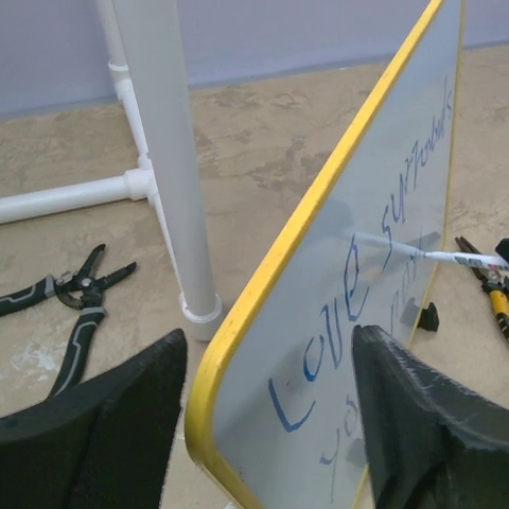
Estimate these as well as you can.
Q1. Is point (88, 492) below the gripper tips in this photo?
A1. yes

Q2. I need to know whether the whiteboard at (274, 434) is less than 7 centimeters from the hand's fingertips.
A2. yes

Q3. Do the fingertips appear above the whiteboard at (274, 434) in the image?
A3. yes

